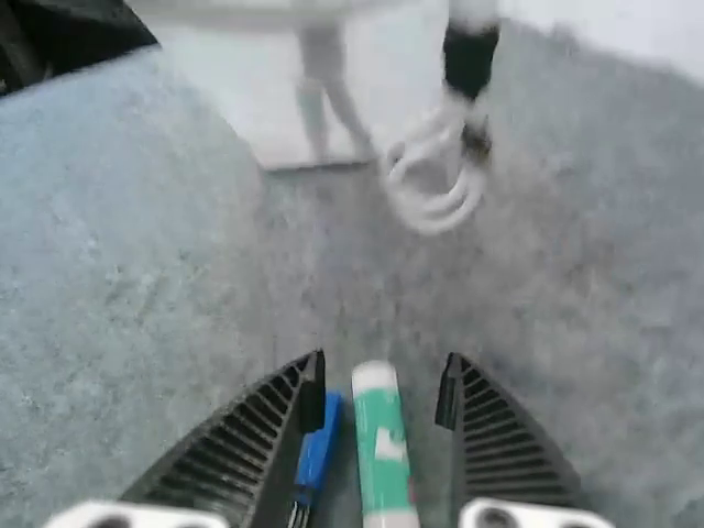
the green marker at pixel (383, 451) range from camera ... 17.9 centimeters
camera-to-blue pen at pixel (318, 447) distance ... 20.0 centimeters
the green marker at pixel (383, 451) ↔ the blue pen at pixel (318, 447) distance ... 3.4 centimeters
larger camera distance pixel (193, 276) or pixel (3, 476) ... pixel (193, 276)
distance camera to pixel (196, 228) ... 29.8 centimeters
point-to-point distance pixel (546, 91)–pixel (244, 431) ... 34.6 centimeters
